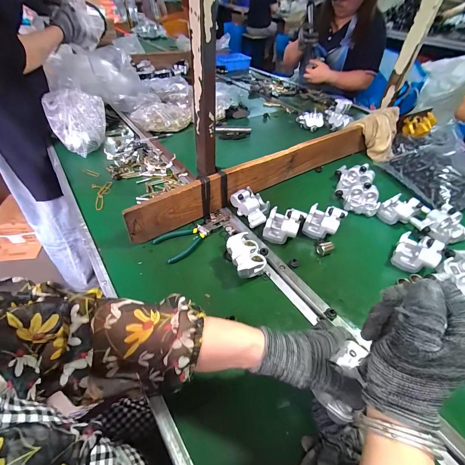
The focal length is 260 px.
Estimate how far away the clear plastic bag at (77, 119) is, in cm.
77.0
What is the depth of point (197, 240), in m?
0.54
